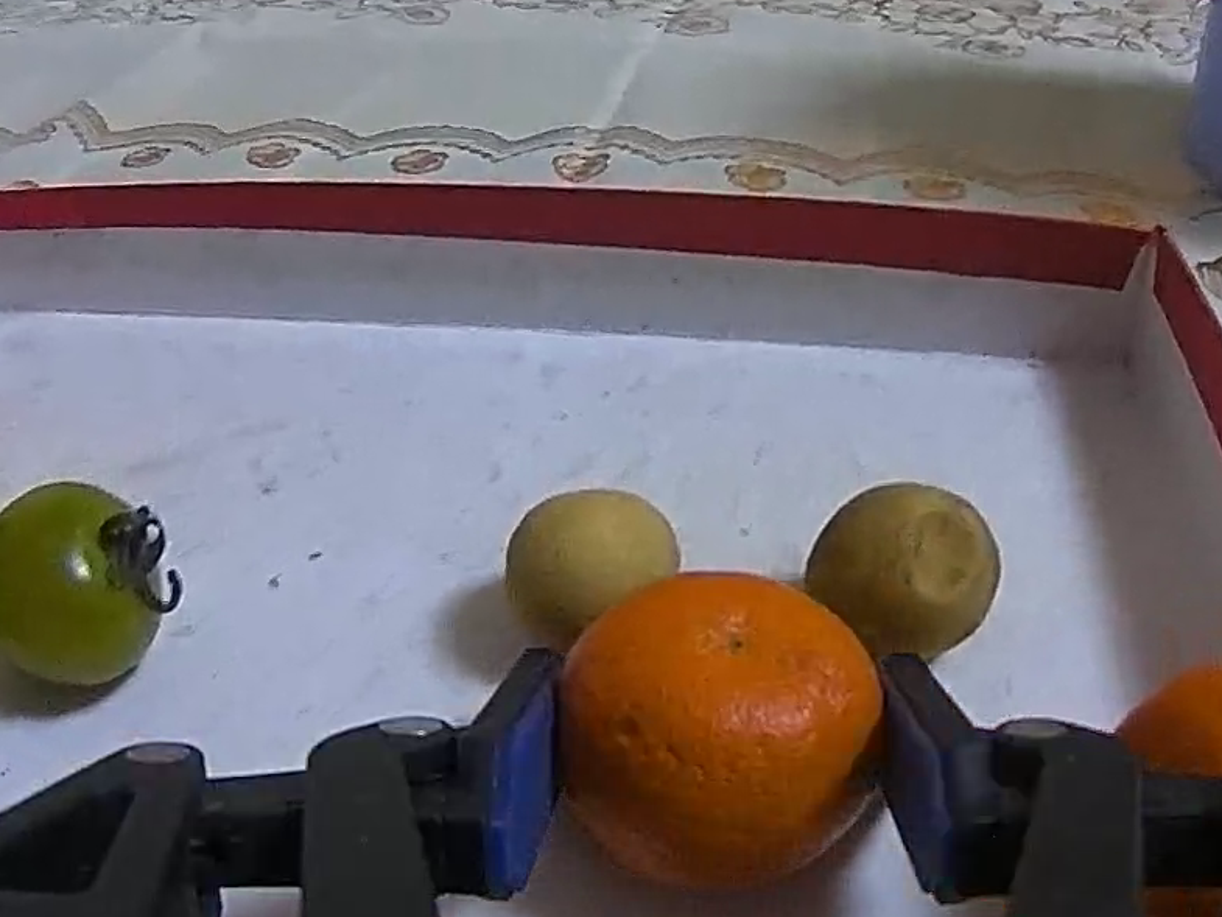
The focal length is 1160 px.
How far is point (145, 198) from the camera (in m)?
0.257
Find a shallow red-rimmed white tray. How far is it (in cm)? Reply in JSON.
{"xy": [343, 386], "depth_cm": 24.8}
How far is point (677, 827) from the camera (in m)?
0.118
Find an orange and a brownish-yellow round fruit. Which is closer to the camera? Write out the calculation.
Orange: at (723, 710), depth ≈ 11.9 cm
Brownish-yellow round fruit: at (905, 562), depth ≈ 17.4 cm
Compare the depths: 11.9 < 17.4
Closer: orange
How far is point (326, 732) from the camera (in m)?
0.173
